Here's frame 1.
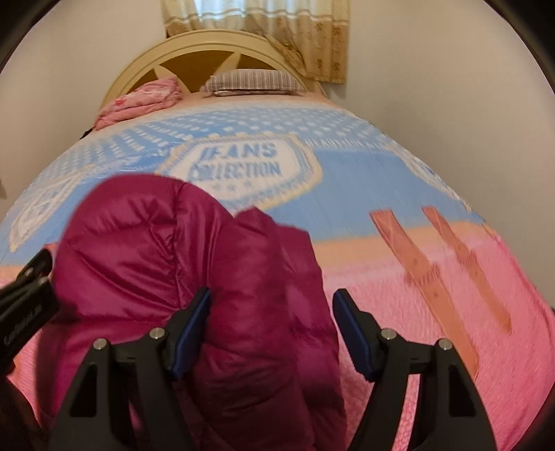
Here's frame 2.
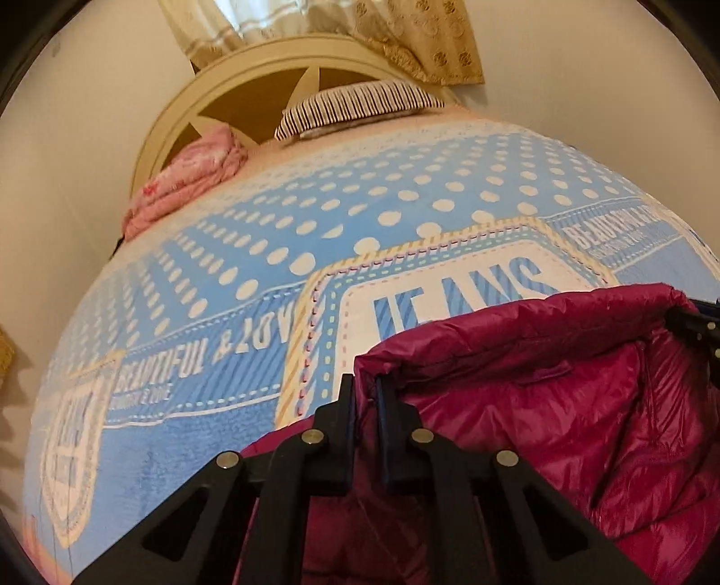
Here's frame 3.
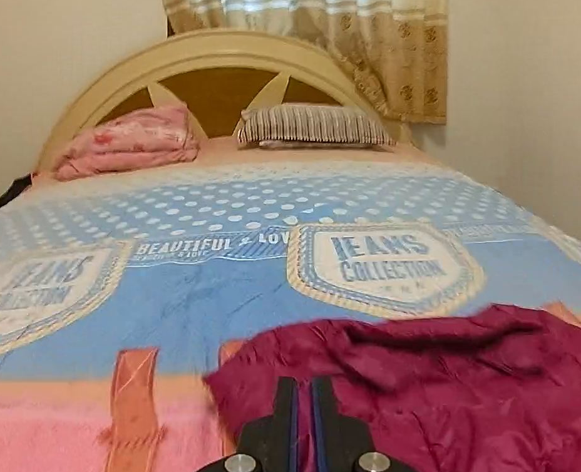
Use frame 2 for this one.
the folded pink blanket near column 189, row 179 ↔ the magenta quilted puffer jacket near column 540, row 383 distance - 1059 mm.
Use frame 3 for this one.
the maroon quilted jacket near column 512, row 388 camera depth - 307 mm.
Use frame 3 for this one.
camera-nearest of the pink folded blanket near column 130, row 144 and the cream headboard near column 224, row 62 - The pink folded blanket.
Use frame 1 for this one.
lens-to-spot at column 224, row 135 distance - 507 mm.
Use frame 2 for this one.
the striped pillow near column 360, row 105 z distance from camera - 802 mm.
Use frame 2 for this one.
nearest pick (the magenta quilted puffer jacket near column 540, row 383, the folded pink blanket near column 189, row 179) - The magenta quilted puffer jacket.
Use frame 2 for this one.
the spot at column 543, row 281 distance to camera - 210 mm.
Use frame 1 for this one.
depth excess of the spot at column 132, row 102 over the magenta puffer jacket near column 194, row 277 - 750 mm.
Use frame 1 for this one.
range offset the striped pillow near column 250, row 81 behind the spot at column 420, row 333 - 863 mm.
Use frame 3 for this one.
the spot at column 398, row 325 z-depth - 390 mm.
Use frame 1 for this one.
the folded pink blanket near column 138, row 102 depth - 869 mm.
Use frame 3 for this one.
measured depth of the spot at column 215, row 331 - 434 mm.
